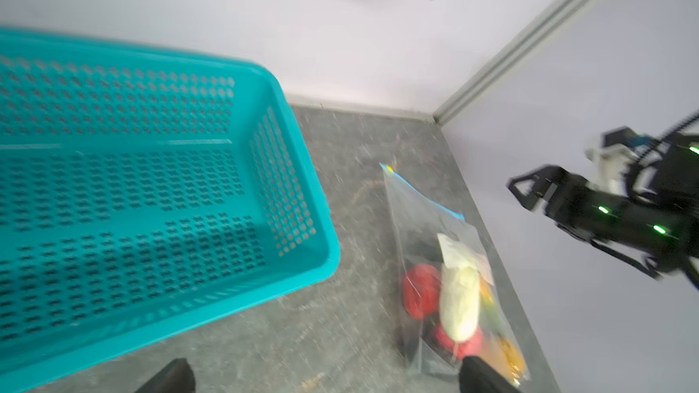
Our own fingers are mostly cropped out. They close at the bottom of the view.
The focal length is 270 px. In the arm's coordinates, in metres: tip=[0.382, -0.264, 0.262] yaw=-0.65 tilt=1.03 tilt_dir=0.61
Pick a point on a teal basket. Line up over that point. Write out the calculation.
Teal basket: at (130, 208)
Going straight down, the gripper lands at: (212, 378)
Offset right in the image ≈ -0.117 m
Offset up in the image ≈ 0.160 m
Image right, in the arm's axes = (cos(yaw), sin(yaw)) = (cos(-0.65), sin(-0.65)) = (0.796, -0.605)
Image up, in the arm's axes = (-sin(yaw), cos(yaw)) = (0.605, 0.796)
Move = offset right * image right + offset up * image up = -0.117 * (0.796, -0.605) + 0.160 * (0.605, 0.796) = (0.004, 0.198) m
Target = tip + move = (0.382, -0.264) + (0.004, 0.198) = (0.386, -0.066) m
Distance to move = sqrt(0.004^2 + 0.198^2) = 0.198 m
Lined up before the move (within 0.02 m)? 0.198 >= 0.02, so no
